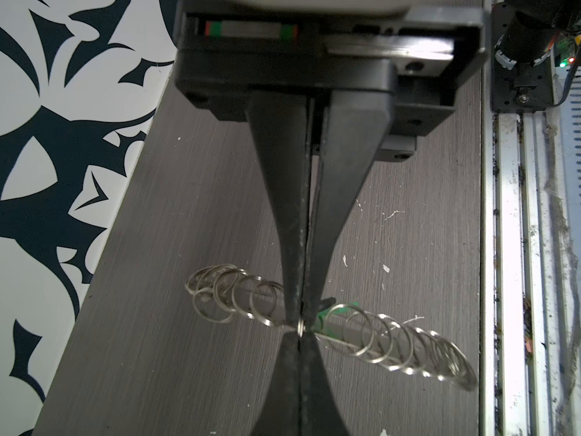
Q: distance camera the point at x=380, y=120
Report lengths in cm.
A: 7.1 centimeters.
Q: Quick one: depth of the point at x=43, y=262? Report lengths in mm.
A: 498 millimeters.
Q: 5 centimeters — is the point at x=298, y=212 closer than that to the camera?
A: No.
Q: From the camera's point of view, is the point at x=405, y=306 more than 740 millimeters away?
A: No.
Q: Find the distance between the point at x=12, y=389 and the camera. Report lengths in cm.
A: 48.3 centimeters.
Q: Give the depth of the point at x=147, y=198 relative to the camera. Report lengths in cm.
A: 55.8 centimeters.
